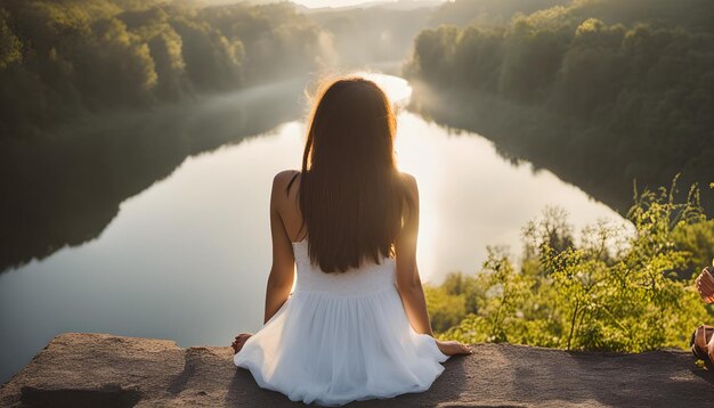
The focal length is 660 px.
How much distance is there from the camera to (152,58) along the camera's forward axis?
4309cm

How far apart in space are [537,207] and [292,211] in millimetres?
21704

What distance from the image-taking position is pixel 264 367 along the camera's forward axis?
9.66 ft

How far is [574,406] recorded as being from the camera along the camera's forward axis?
2727 millimetres

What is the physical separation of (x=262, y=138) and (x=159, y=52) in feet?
39.6

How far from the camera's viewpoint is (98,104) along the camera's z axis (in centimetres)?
3681

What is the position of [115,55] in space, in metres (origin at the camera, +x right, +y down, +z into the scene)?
(-14.05, -8.67, 38.72)

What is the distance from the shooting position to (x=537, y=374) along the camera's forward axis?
3.08 m

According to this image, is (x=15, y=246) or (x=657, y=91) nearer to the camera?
(x=15, y=246)

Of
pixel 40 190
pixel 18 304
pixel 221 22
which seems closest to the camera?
pixel 18 304

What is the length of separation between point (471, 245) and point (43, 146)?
20515mm

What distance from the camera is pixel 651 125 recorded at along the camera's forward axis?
80.0 feet

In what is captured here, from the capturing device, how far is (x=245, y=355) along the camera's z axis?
308 centimetres

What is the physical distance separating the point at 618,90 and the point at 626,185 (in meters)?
7.76

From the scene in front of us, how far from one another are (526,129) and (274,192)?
32495mm

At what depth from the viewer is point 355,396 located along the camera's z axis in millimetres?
2732

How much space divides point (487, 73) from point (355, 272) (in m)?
44.6

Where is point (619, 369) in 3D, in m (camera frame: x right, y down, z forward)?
(1.26, 0.79, 3.18)

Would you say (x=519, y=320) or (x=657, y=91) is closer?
(x=519, y=320)

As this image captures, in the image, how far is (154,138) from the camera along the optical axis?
119 ft

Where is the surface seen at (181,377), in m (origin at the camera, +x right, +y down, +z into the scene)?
(-0.82, 0.82, 3.12)

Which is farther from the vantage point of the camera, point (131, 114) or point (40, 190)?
point (131, 114)

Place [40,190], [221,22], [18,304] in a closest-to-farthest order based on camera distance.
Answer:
[18,304]
[40,190]
[221,22]
